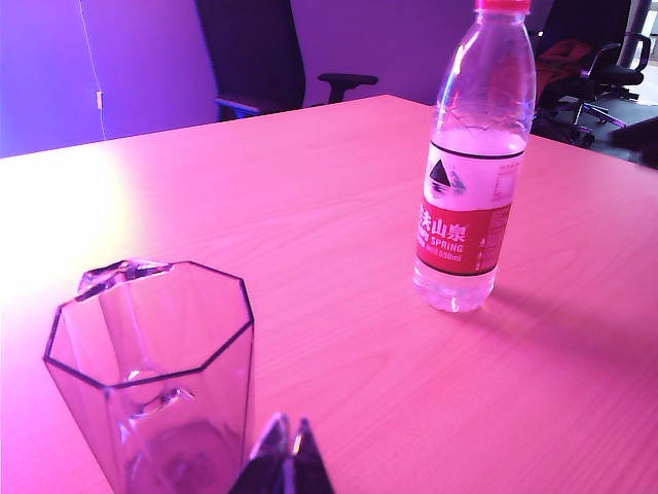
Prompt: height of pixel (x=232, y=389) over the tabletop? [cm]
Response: 8.0 centimetres.

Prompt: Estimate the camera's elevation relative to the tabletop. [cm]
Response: 22.9 centimetres.

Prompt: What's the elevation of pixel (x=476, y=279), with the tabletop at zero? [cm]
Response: 3.4 centimetres.

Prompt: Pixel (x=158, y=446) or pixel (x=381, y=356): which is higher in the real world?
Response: Pixel (x=158, y=446).

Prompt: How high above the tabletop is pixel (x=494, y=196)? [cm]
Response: 10.2 centimetres.

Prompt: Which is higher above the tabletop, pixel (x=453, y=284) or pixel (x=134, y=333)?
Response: Pixel (x=134, y=333).

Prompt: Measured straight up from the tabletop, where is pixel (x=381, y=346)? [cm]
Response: 0.0 centimetres.

